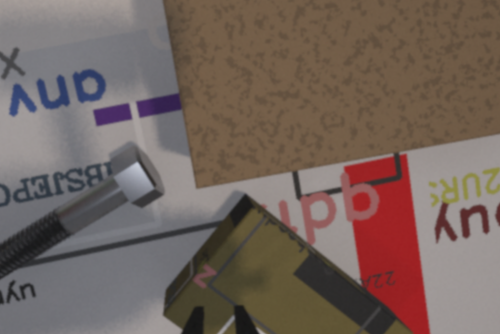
**Homework: in the wrist camera image, how far above or below the gripper axis is the bolt at <73, 216>?**
3.6cm up

**Homework: in the wrist camera image, how far above or below the gripper axis is the box at <276, 287>?**
0.1cm up

**Homework: in the wrist camera image, how far above or below the gripper axis is the box at <359, 48>?**
10.8cm up

**Homework: in the wrist camera image, how far above or below the gripper axis is the spot at <413, 313>?**
3.1cm down

**Homework: in the wrist camera image, how far above or below the gripper axis is the spot at <485, 222>?**
2.2cm up

**is the gripper right of the box at <276, 287>
(Y/N)**
N

**How far should the end effector advance along its axis to be level with the spot at <413, 313>?**
About 5.0cm

**Which way should the end effector shift to line up with the bolt at <73, 216>, left or right?**
Left

